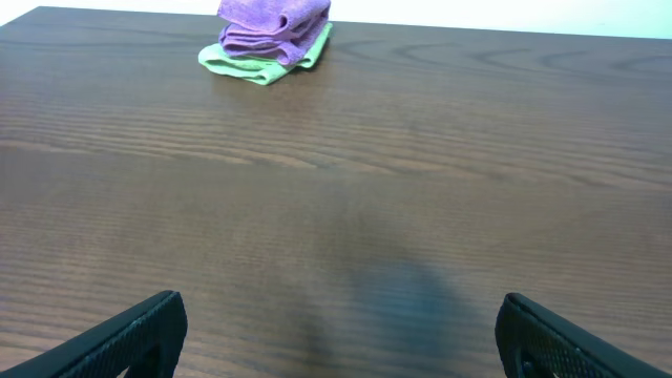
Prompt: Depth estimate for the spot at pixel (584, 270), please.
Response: Looks like 0.255 meters.

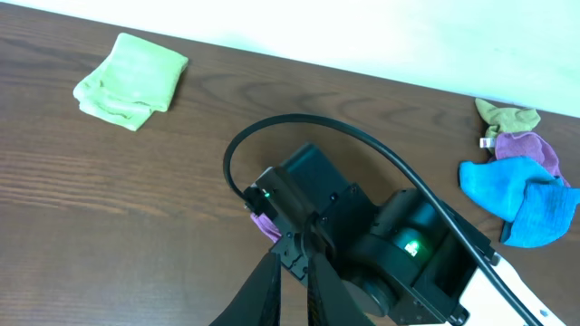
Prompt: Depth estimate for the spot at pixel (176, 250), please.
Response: Looks like 0.440 meters.

